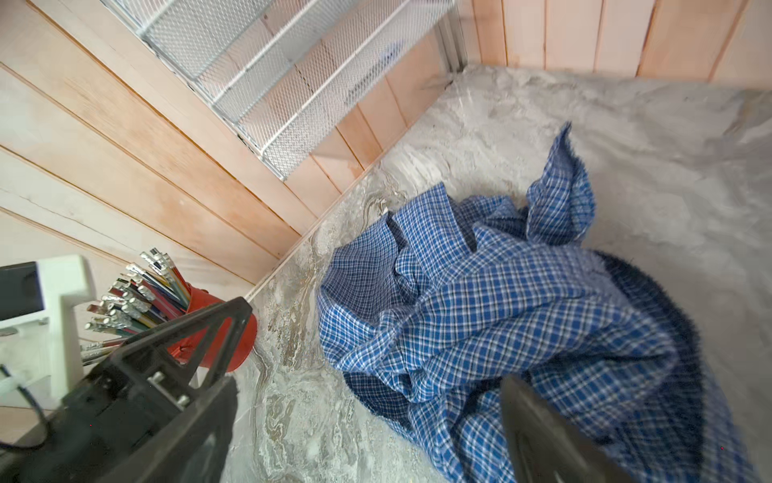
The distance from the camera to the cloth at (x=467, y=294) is 0.161 m.
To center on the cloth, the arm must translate right.
